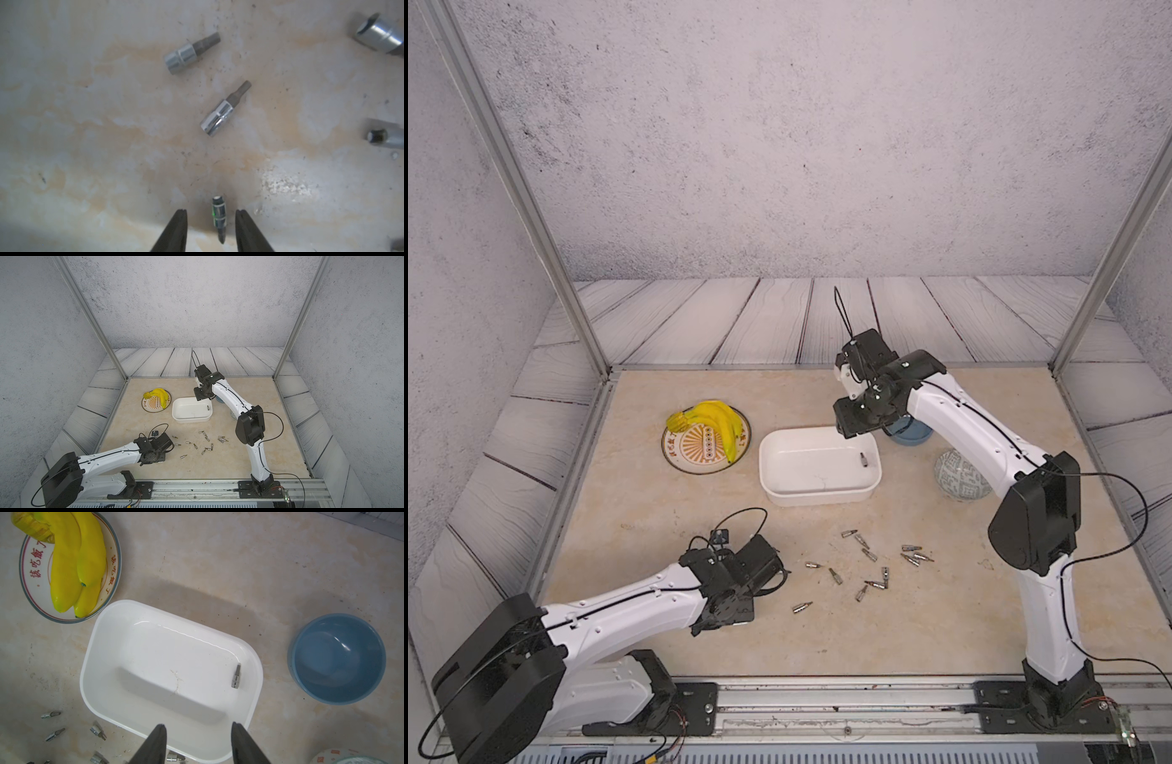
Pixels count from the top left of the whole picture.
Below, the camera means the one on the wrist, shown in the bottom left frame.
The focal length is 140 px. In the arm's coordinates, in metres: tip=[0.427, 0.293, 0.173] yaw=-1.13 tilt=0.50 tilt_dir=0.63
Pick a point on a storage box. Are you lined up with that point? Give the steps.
Storage box: pixel (98, 653)
Going straight down, the gripper lands at: (209, 676)
Error right in the picture ≈ -0.166 m
Error up in the picture ≈ 0.040 m
Picture right, in the arm's axes = (cos(yaw), sin(yaw)) = (cos(-1.13), sin(-1.13)) = (0.427, -0.904)
Picture up, in the arm's axes = (-sin(yaw), cos(yaw)) = (0.904, 0.427)
Move = error right × picture right + error up × picture up = -0.166 × (0.427, -0.904) + 0.040 × (0.904, 0.427) = (-0.035, 0.167) m
Goal = tip + move = (0.427, 0.293) + (-0.035, 0.167) = (0.392, 0.460) m
Distance to move = √((-0.035)² + 0.167²) = 0.171 m
Lined up (within 0.02 m)? 0.171 ≥ 0.02, so no
